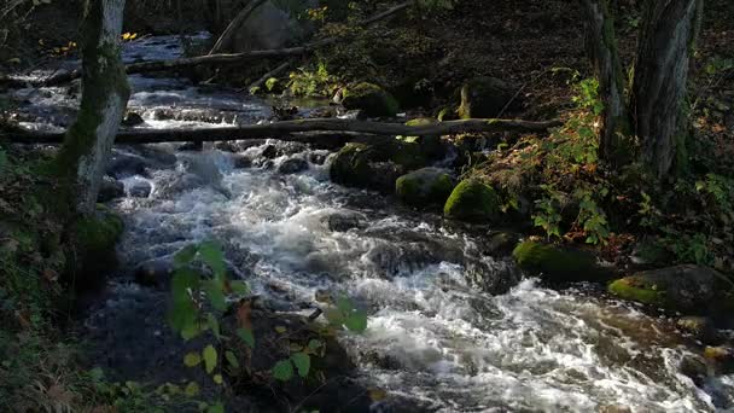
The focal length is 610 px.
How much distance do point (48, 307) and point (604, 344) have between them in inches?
206

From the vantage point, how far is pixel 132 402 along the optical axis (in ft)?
13.1

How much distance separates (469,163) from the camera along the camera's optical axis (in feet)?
32.0

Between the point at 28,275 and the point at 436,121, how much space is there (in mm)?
6949

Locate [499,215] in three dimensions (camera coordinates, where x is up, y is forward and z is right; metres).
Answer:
(-0.13, 8.65, 1.86)

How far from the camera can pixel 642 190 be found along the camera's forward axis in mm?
7582

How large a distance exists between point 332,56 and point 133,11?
1364 centimetres

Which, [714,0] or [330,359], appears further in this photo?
[714,0]

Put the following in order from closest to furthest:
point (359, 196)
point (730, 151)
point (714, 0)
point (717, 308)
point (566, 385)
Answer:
1. point (566, 385)
2. point (717, 308)
3. point (730, 151)
4. point (359, 196)
5. point (714, 0)

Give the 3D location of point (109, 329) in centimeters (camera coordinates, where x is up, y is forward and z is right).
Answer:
(-121, 607, -254)

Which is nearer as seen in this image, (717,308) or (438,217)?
(717,308)

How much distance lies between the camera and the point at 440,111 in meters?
11.9

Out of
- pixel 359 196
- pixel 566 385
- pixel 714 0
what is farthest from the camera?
pixel 714 0

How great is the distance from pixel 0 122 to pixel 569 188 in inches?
300

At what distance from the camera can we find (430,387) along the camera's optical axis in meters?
5.46

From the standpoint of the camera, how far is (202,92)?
15.2 metres

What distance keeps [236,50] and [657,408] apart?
45.6 ft

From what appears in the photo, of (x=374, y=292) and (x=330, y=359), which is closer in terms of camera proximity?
(x=330, y=359)

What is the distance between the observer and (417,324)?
641cm

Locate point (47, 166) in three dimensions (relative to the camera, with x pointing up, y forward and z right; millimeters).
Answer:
(414, 6289, -3266)

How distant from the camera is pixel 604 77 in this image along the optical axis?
7.64m

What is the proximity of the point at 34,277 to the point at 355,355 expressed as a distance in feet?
9.60

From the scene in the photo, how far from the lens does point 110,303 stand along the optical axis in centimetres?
647
